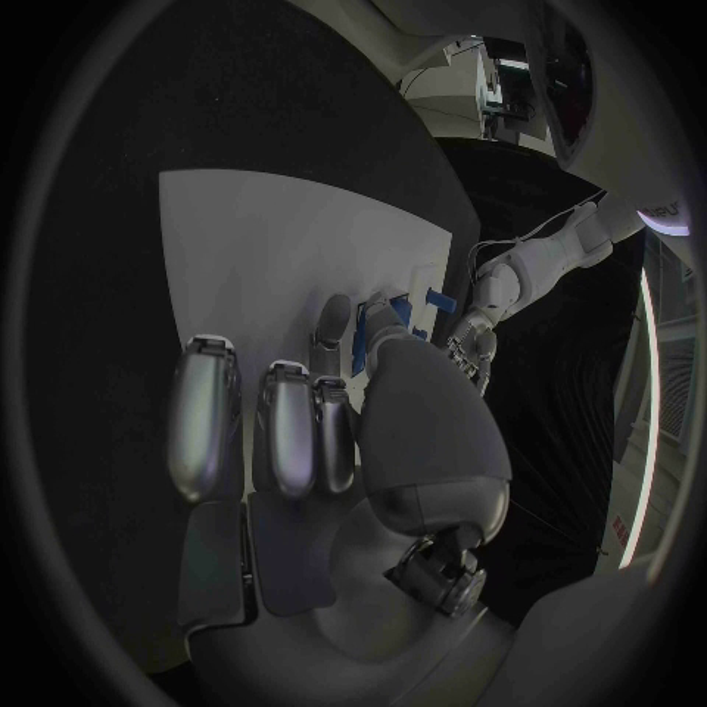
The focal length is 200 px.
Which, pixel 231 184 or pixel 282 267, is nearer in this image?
pixel 231 184

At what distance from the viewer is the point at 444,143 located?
89.3 cm

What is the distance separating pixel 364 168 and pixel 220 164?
0.116 metres

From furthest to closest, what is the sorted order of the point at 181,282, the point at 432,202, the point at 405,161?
the point at 432,202 > the point at 405,161 > the point at 181,282

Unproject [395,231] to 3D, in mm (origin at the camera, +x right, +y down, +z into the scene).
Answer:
(51, -105, 198)

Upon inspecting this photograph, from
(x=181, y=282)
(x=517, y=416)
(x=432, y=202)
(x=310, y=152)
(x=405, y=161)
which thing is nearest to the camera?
(x=181, y=282)

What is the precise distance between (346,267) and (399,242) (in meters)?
0.086

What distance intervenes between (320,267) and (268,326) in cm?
5.2

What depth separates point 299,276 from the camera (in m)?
0.132

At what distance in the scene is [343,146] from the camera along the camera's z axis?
0.393 ft

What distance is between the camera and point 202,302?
0.089 m

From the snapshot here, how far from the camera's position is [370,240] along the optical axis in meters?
0.174

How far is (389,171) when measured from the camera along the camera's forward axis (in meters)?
0.164

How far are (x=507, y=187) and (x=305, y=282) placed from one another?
1.274 m

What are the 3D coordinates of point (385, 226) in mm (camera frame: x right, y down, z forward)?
(37, -102, 183)

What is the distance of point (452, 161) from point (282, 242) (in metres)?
1.371

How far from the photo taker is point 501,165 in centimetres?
74.6

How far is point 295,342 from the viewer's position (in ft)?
0.478

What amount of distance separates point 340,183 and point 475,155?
135.0cm

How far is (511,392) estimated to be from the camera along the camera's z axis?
0.707 m

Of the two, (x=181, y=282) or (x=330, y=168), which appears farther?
(x=330, y=168)

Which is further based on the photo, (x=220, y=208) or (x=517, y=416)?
(x=517, y=416)

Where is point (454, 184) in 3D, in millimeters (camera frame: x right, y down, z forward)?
(205, -260, 301)
